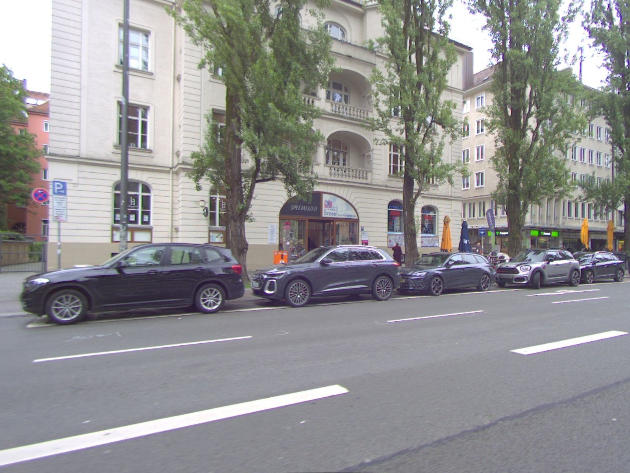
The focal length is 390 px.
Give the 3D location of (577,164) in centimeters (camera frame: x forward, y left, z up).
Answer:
(4044, -2817, 740)

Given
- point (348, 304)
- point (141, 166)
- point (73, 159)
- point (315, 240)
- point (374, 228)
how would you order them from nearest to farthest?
point (348, 304) < point (73, 159) < point (141, 166) < point (374, 228) < point (315, 240)

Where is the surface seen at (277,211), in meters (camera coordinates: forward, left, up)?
(23.19, 2.20, 1.41)

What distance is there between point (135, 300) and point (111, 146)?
14.6 metres

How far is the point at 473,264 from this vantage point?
14.0 meters

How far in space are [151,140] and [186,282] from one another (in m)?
14.8

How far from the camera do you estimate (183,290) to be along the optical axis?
9185 mm

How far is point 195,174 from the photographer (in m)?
17.9

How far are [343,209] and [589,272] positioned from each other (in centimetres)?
1380

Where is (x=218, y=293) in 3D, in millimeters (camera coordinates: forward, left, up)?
(9577, 2340, -1324)

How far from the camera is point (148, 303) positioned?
29.1 feet

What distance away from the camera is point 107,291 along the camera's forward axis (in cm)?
836

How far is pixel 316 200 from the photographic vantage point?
24.4 metres

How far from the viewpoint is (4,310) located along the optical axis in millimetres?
9332

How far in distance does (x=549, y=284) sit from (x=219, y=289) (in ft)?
44.4

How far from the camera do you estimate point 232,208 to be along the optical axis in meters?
15.5

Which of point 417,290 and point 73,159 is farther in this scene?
point 73,159

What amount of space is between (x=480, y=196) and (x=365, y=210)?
20297mm

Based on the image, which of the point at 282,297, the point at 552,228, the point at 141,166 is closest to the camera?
the point at 282,297

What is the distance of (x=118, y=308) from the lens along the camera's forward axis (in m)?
9.83

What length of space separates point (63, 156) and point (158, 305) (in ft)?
43.8

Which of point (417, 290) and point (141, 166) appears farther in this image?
point (141, 166)

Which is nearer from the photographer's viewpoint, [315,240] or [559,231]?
[315,240]
